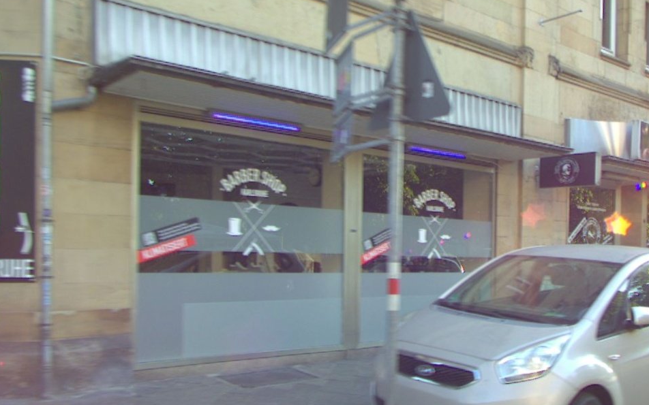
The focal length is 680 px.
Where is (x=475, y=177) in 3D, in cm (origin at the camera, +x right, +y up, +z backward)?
(247, 39, -1107)

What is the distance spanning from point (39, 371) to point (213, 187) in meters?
5.70

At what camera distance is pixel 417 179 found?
42.0 ft

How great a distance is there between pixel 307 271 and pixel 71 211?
9.53 feet

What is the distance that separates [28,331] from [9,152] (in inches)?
63.7

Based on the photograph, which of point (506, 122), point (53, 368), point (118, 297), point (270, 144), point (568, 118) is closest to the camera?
point (53, 368)

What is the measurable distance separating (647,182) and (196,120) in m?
10.1

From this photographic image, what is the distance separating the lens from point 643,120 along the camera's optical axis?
11.6 m

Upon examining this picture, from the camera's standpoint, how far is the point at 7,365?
244 inches

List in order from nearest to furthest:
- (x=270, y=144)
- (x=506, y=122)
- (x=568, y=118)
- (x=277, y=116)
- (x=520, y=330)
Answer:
(x=520, y=330) → (x=277, y=116) → (x=270, y=144) → (x=506, y=122) → (x=568, y=118)

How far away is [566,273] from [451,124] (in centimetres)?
360

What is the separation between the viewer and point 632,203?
14.0 meters

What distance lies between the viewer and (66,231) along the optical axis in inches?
258

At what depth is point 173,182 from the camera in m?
13.9

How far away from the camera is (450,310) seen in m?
5.28

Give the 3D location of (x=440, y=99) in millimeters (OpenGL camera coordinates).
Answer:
(732, 617, -4312)

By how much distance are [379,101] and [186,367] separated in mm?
3935

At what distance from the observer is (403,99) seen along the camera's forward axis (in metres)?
4.47

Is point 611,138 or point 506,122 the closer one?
point 506,122

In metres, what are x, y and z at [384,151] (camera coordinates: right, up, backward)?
(0.81, 0.65, -9.24)

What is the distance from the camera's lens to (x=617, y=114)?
13.1 m

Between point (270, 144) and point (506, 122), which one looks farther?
point (506, 122)

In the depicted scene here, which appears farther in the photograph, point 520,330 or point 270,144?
point 270,144
